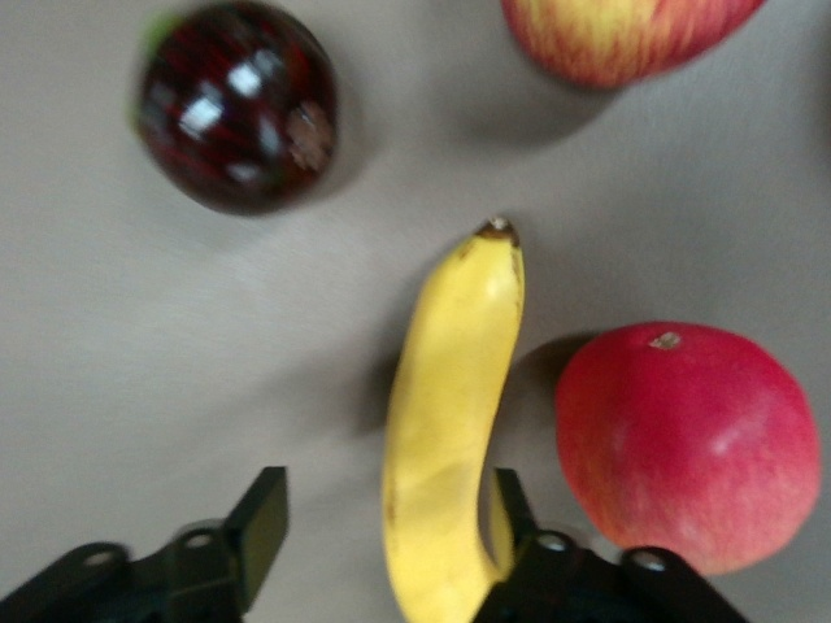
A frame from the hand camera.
Figure out whether the banana at 448,430 lies left or right of the hand.
right
What would it take, sideways and vertically, for the arm to point at the apple at 236,105, in inches? No need to be exact.
2 to the left, then 5 up
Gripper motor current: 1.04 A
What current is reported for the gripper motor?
The reported gripper motor current is 1.04 A.
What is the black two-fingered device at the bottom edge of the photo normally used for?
Grasping and holding objects.
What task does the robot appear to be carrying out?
The robot appears to be positioning its gripper to pick up an item of fruit.
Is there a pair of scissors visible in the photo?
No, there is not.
